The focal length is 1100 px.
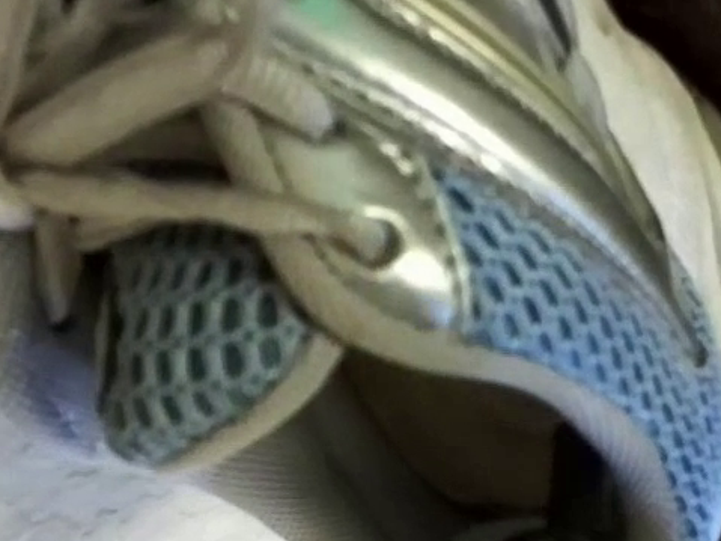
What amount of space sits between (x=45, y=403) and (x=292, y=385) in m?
0.034

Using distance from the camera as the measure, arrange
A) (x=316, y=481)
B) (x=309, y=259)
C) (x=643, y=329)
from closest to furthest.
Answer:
(x=309, y=259) → (x=643, y=329) → (x=316, y=481)

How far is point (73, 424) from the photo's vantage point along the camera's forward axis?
0.133 metres

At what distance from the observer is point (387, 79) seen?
0.113 m

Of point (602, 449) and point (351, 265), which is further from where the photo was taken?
point (602, 449)

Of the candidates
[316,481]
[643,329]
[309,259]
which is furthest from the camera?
[316,481]

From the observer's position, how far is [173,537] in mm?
285

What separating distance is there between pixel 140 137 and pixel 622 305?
0.055 meters

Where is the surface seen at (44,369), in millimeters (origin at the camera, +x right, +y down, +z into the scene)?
(-34, 11, 131)

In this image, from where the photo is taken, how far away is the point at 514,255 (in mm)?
117

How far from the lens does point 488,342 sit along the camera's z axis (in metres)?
0.114

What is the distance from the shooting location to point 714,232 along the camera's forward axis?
0.173 metres

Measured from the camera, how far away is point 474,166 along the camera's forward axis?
0.116 metres

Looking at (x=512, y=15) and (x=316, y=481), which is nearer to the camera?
(x=512, y=15)

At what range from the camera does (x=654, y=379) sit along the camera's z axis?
0.131m

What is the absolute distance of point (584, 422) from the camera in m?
0.126

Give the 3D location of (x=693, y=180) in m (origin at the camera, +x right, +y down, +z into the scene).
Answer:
(0.052, -0.015, 0.170)

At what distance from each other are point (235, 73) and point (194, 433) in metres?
0.037

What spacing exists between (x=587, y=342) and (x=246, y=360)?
3.7cm

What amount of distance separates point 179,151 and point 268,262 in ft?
0.044

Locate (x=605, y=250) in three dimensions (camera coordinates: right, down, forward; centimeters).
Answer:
(2.8, -0.2, 12.7)

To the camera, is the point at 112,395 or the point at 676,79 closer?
the point at 112,395

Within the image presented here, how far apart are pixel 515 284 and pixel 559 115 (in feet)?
0.072
